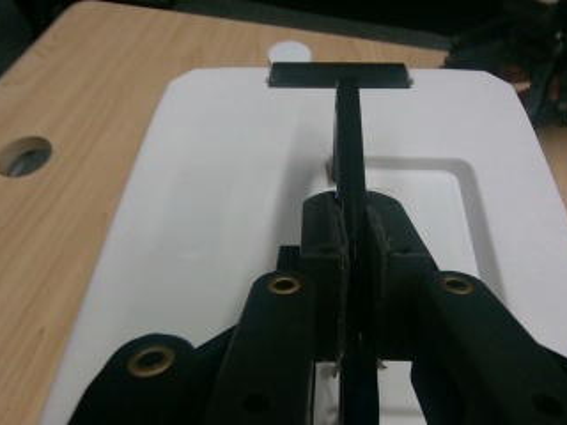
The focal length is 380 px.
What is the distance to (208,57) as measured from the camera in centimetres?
43.6

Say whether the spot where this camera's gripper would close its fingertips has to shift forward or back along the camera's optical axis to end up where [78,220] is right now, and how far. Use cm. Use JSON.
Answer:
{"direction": "forward", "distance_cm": 21.8}

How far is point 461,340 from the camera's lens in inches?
2.22

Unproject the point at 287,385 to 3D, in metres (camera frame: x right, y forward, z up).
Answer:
(0.001, 0.051, -0.023)

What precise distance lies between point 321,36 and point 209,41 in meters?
0.131

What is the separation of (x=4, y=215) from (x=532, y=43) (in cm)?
45.1

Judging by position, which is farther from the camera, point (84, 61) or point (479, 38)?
point (84, 61)

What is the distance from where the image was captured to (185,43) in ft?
1.479

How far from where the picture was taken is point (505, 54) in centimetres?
30.0

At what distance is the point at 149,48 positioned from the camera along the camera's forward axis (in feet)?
1.468

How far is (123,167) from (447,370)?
34.9 cm

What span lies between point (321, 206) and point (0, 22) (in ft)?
6.425

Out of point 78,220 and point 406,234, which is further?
point 78,220

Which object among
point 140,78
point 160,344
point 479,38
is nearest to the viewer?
point 160,344

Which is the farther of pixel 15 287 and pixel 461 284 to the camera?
pixel 15 287

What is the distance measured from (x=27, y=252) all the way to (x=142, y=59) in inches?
9.48

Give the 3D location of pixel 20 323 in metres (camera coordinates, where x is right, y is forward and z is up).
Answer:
(-0.188, 0.287, -0.079)

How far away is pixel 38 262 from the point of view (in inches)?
12.22

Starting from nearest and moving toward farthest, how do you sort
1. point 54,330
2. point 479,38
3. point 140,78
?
point 54,330, point 479,38, point 140,78

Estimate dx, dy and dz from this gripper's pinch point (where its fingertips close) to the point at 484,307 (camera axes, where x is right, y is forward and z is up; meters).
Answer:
(0.016, -0.048, -0.010)

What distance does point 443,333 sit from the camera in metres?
0.061

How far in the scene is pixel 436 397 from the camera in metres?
0.065

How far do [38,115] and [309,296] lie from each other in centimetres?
42.5

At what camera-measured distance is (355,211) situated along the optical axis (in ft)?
0.329

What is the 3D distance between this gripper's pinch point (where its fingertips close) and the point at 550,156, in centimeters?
33.5

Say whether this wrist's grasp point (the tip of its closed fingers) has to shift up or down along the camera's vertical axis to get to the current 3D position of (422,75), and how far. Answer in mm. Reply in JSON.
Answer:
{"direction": "up", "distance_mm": 92}

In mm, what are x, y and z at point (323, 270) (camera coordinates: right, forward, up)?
(8, 78, -12)
